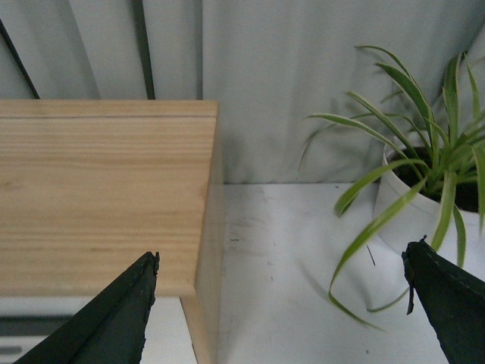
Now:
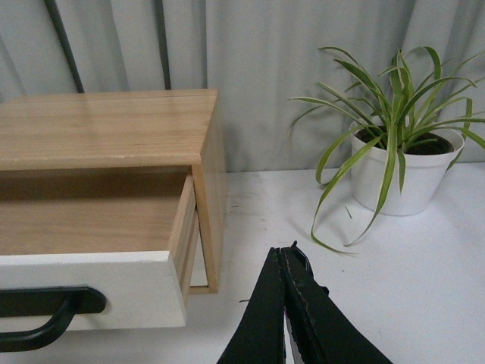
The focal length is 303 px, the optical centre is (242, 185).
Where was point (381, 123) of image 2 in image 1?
[420, 142]
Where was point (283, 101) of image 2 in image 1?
[300, 111]
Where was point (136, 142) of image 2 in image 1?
[93, 245]
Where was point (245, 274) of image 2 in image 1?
[249, 353]
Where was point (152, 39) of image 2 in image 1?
[126, 28]
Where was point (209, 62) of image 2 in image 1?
[206, 60]
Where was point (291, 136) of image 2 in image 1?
[306, 150]
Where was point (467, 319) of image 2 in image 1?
out of view
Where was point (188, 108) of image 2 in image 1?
[176, 150]
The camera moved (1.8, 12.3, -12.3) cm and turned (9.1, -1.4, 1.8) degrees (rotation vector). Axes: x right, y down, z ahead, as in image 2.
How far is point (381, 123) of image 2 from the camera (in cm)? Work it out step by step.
Match in image 1: (420, 142)
Lens distortion: small
Without the rotation = (420, 142) rotated by (-9.1, 1.4, -1.8) degrees = (427, 184)
Disparity in y = 184 - 123 = 61 px
Pixels from centre = 184 - 185 = -1 px
Depth = (focal length * move down - pixels from centre * move ahead) / disparity = (303 * 12.3 - (-1) * (-12.3)) / 61 = (3726.9 - 12.3) / 61 = 3714.6 / 61 = 60.9 cm
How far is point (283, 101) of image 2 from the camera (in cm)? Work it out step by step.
Match in image 1: (300, 111)
Lens distortion: small
Without the rotation = (300, 111) rotated by (-9.1, 1.4, -1.8) degrees = (305, 158)
Disparity in y = 158 - 101 = 57 px
Pixels from centre = 158 - 185 = -27 px
Depth = (focal length * move down - pixels from centre * move ahead) / disparity = (303 * 12.3 - (-27) * (-12.3)) / 57 = (3726.9 - 332.1) / 57 = 3394.8 / 57 = 59.6 cm
